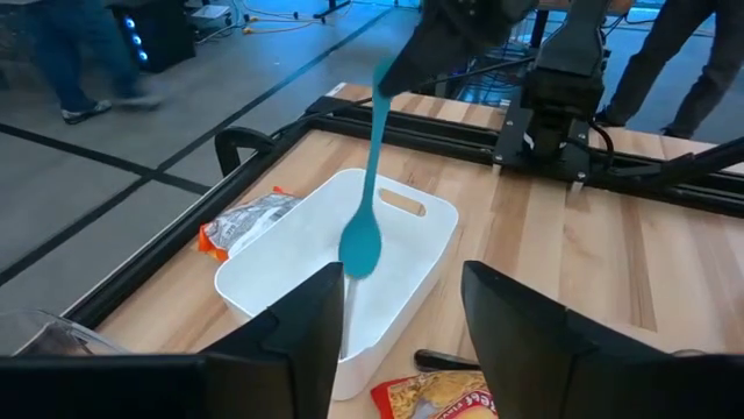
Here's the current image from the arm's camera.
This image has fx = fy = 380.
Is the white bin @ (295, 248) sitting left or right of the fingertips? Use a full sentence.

Relative to my fingers, the white bin is on my left.

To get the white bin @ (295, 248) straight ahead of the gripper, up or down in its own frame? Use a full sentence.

In the gripper's own frame, the vertical direction toward the white bin @ (295, 248) is down.

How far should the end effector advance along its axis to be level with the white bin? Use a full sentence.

Counting only the direction the gripper points, the white bin is ahead of the jaw tips by 24.9 centimetres.

